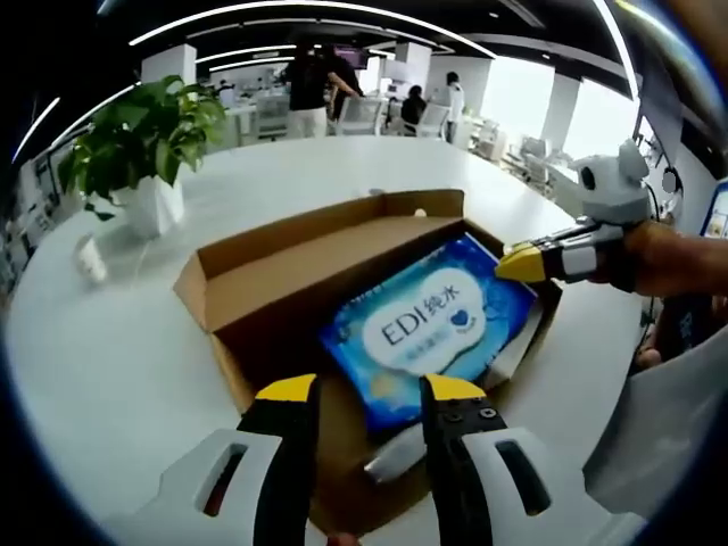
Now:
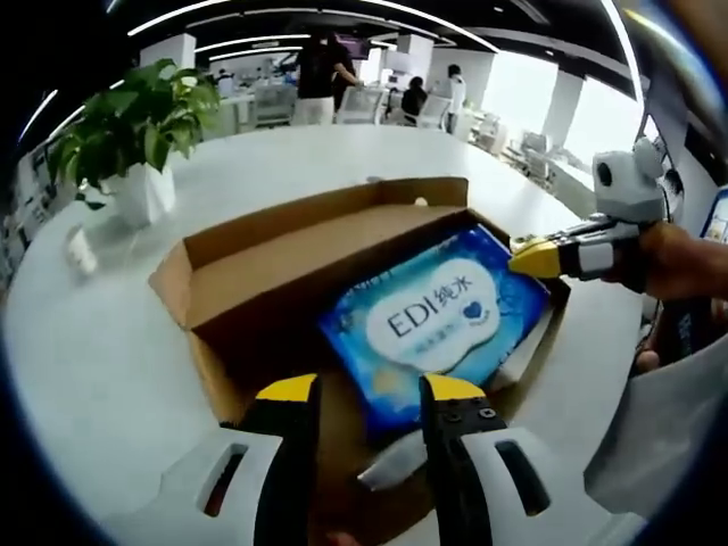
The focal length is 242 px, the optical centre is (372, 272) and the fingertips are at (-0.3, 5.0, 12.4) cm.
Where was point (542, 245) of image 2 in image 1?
[527, 250]
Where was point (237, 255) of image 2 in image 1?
[246, 266]
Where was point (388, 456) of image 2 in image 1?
[387, 452]
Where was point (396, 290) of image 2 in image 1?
[388, 302]
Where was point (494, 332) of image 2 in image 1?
[480, 338]
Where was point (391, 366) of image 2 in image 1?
[386, 372]
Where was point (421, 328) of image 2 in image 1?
[412, 336]
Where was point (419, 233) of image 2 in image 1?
[414, 245]
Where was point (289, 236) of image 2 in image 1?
[295, 248]
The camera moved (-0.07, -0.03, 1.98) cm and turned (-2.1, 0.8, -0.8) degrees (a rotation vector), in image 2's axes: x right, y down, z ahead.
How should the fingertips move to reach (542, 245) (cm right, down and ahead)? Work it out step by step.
Match in image 1: (527, 250)
Lens distortion: too large to triangulate
Depth ≈ 16.6 cm
Right of the camera ≈ 14.3 cm
Down from the camera ≈ -2.3 cm
Offset = (right, down, depth) - fingertips = (14.3, -2.3, 16.6) - (-0.3, 5.0, 12.4) = (14.6, -7.3, 4.2) cm
Between the fingers? no
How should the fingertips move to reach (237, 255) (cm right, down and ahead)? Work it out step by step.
Match in image 1: (246, 266)
Lens distortion: too large to triangulate
Depth ≈ 24.1 cm
Right of the camera ≈ -15.2 cm
Down from the camera ≈ -1.9 cm
Offset = (right, down, depth) - fingertips = (-15.2, -1.9, 24.1) - (-0.3, 5.0, 12.4) = (-14.9, -6.9, 11.7) cm
Between the fingers? no
